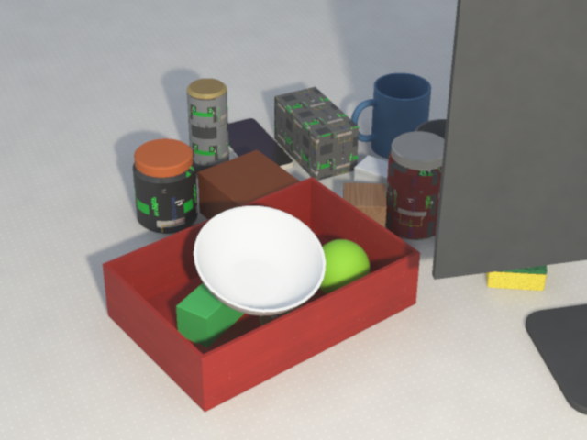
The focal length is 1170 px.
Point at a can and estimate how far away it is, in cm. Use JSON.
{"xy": [208, 123], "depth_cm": 153.9}
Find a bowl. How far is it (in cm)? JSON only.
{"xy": [259, 260], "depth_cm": 135.3}
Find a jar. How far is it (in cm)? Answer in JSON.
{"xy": [165, 185], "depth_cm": 144.7}
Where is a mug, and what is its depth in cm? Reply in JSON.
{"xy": [394, 110], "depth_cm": 159.9}
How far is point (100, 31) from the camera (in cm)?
197.2
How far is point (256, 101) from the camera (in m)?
1.779
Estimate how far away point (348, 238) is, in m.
1.444
